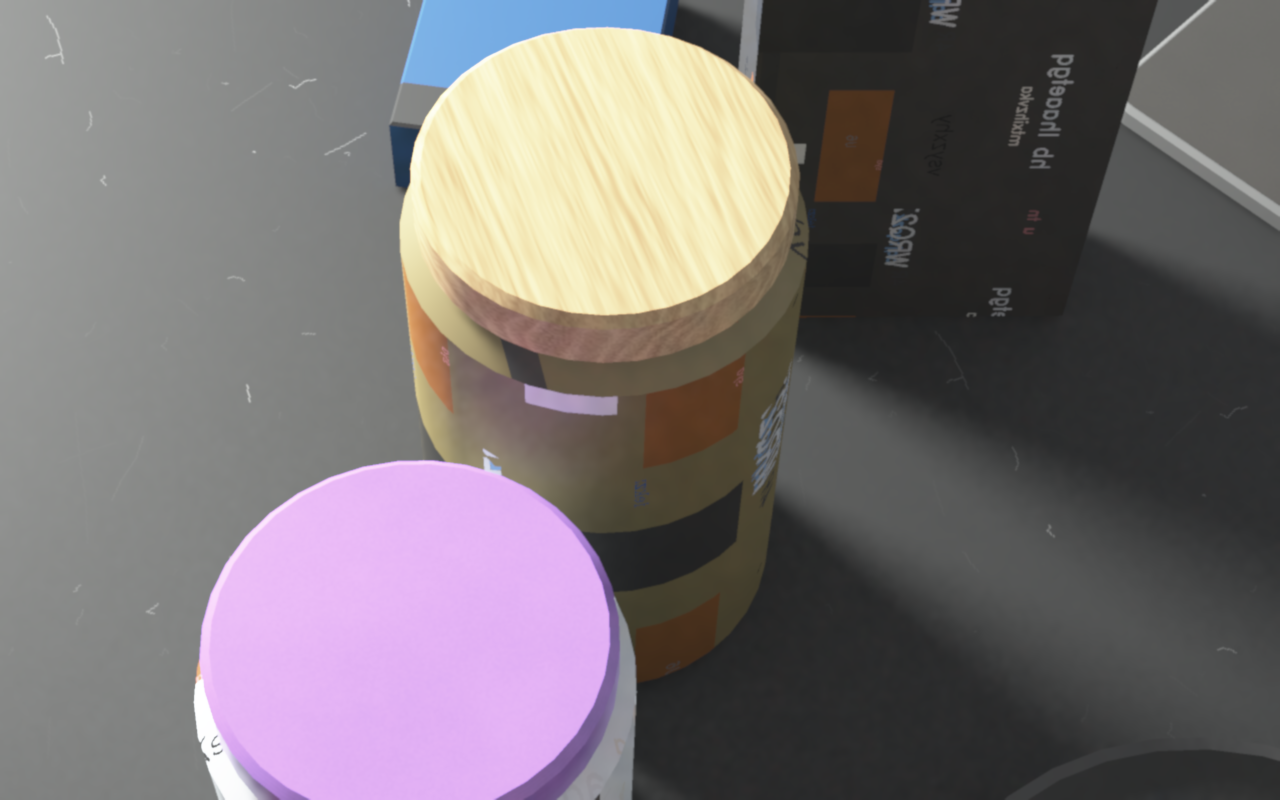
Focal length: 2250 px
The camera is separated from the jar at 615,309 by 42.8cm.
The camera is separated from the spot at pixel 277,277 by 61.9cm.
The camera is separated from the spot at pixel 1162,232 by 63.5cm.
The camera is separated from the spot at pixel 46,589 by 56.4cm.
The camera is separated from the spot at pixel 391,799 by 41.3cm.
